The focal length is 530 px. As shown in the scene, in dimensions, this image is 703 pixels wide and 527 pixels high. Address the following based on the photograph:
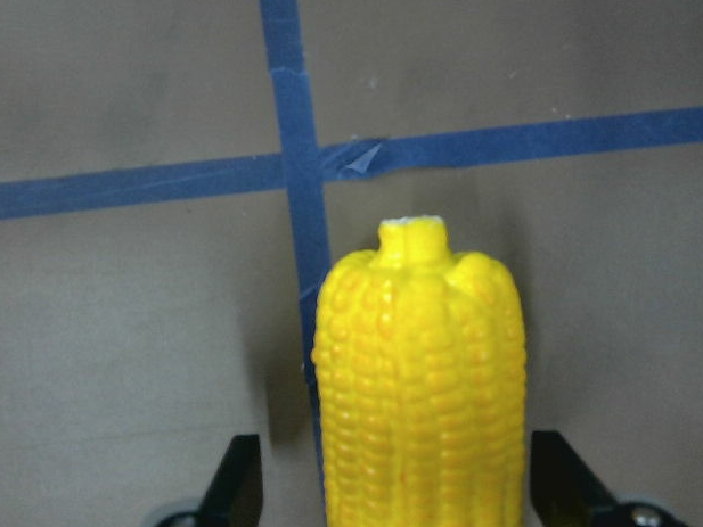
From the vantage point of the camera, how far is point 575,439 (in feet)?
0.534

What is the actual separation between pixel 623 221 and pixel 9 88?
174mm

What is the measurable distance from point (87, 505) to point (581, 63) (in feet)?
0.632

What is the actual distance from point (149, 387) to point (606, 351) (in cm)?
13.6

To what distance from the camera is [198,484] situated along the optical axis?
0.159 meters

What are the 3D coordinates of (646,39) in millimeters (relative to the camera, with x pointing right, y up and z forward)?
(82, 62, 146)

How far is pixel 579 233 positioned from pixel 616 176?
0.019m

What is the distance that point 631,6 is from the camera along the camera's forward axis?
144 mm

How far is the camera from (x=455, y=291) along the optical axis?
0.115 meters

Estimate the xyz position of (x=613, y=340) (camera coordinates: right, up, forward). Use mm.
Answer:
(79, -23, 158)

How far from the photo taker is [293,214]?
0.148 m

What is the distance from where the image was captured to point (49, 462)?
156 mm

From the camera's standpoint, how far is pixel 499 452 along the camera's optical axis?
0.118 meters

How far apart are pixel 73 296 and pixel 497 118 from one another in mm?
129

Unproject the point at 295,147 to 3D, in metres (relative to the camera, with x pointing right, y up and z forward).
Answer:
(-0.015, 0.032, 0.146)

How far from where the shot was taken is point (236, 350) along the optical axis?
15.3cm

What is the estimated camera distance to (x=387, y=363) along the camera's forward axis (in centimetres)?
11.3

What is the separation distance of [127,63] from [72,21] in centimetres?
1.7
